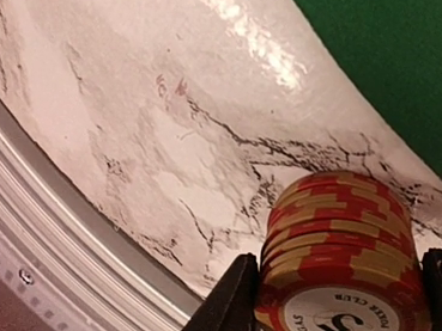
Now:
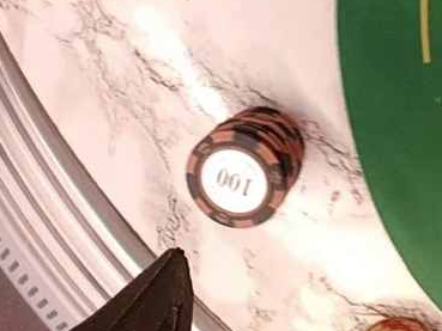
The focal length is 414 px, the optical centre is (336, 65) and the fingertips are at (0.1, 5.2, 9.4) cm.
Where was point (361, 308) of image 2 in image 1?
[260, 152]
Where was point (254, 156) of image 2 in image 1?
out of view
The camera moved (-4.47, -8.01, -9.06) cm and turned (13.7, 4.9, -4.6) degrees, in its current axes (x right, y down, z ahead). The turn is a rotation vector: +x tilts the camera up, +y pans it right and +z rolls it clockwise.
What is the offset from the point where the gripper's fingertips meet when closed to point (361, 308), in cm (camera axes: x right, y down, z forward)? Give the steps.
Same point in image 1: (260, 152)
Lens distortion: large, but it has little effect on this depth
Corrected for the turn = (260, 152) rotated by (-13.7, -4.9, 4.6) degrees = (203, 257)
Disparity in x = 203 - 361 = -158 px
Pixels from centre = 203 - 336 = -133 px
Depth = (focal length * move right - pixels from centre * move ahead) / disparity = (414 * (-4.47) - (-133) * (-9.06)) / (-158) = (-1850.58 - 1204.98) / (-158) = -3055.56 / (-158) = 19.3 cm
Right of the camera: about 1.3 cm
Down from the camera: about 12.9 cm
From the fingertips = (right, down, depth) - fingertips = (1.3, 12.9, 19.3) - (0.1, 5.2, 9.4) = (1.2, 7.7, 9.9) cm
Between the fingers? no
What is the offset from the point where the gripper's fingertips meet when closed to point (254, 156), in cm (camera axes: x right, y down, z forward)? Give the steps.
Same point in image 1: out of view, so can't triangulate
Depth: about 14.6 cm
Right of the camera = (x - centre x) * depth / focal length = (254 - 336) * 14.6 / 414 = -2.9 cm
Down from the camera = (y - centre y) * depth / focal length = (156 - 65) * 14.6 / 414 = 3.2 cm
From the fingertips = (right, down, depth) - fingertips = (-2.9, 3.2, 14.6) - (0.1, 5.2, 9.4) = (-3.0, -2.0, 5.2) cm
Between the fingers? no
